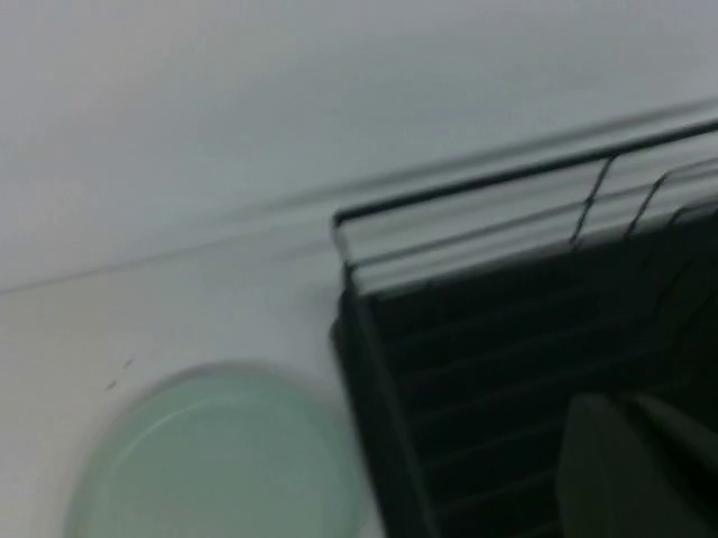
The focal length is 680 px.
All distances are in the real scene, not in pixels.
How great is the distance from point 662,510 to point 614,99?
1.835ft

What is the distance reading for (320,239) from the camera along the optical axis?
0.583 meters

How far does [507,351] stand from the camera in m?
0.524

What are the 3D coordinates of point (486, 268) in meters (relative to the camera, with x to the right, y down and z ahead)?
(0.109, -0.013, 0.566)

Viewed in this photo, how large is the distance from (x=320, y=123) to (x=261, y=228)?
0.393 feet

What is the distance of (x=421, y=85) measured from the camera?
1.641 feet

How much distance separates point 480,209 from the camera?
60.1cm

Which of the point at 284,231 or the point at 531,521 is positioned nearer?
the point at 531,521

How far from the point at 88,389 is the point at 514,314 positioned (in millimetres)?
330

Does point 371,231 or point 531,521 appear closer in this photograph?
point 531,521

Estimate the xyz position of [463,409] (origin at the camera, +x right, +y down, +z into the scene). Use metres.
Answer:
(0.079, 0.092, 0.498)

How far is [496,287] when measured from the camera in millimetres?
555

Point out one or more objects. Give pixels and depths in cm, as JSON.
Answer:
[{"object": "plate", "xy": [219, 464], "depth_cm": 47.7}]

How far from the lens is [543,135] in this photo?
23.04 inches

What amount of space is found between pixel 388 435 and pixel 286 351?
0.365 feet

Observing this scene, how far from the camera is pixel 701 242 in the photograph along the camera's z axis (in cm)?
57.7

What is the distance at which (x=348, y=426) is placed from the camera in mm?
492
